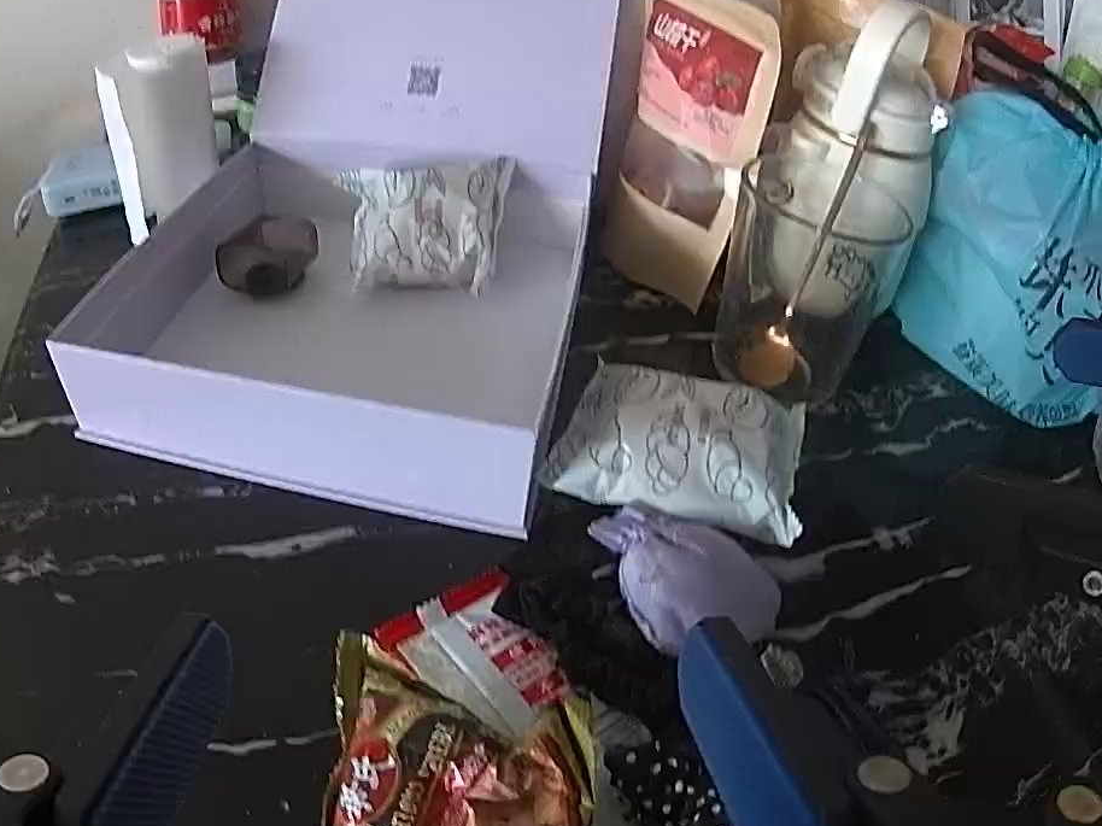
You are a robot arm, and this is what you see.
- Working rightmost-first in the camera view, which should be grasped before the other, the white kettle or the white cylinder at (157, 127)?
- The white kettle.
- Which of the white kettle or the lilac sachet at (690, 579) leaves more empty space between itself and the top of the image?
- The lilac sachet.
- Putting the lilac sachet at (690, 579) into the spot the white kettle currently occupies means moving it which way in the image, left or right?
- Right.
